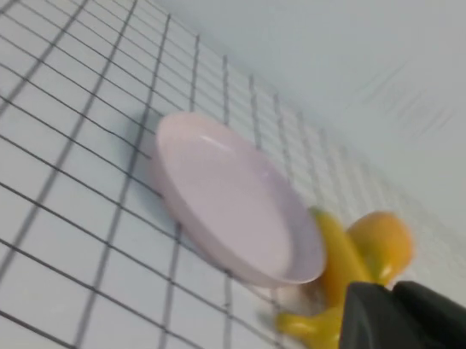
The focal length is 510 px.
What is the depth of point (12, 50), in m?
0.399
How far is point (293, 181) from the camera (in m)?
0.590
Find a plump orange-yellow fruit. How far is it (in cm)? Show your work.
Position in the image: (381, 238)
Edges: (368, 214), (401, 271)
Apparent span = √((401 - 368)² + (271 - 214)²) = 66 px
Real span ≈ 6.8 cm
Distance from the camera = focal length · real span / apparent span = 510 · 6.8 / 66 = 52.5 cm
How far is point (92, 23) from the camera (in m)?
0.531
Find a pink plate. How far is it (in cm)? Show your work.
Position in the image: (239, 209)
Edges: (158, 127), (310, 280)
Apparent span = √((310 - 158)² + (280 - 127)²) = 216 px
Real span ≈ 17.4 cm
Distance from the camera = focal length · real span / apparent span = 510 · 17.4 / 216 = 41.1 cm
